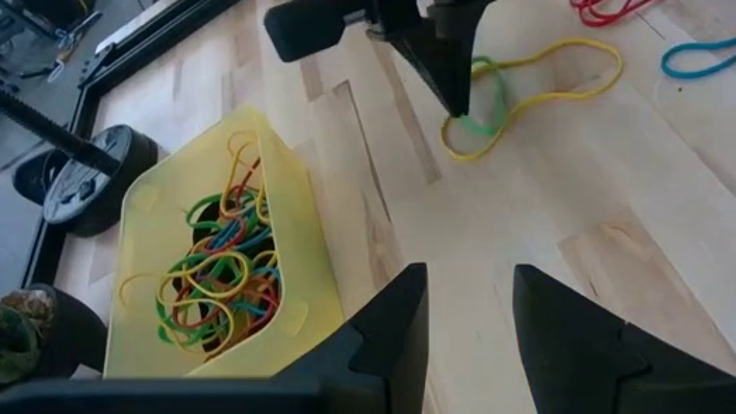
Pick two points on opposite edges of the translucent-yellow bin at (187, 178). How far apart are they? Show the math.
Real span ≈ 14.6 cm
Opposite edges: (120, 242), (324, 242)
Span in pixels = 324 - 120 = 204 px
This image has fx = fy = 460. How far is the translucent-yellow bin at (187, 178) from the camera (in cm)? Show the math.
Distance = focal length × real span / span in pixels = 460 × 14.6 / 204 = 32.9 cm
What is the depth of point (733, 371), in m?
0.190
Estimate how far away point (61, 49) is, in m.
3.395
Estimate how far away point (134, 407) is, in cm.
3.5
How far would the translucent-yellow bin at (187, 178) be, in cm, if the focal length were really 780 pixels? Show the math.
Distance = focal length × real span / span in pixels = 780 × 14.6 / 204 = 55.8 cm
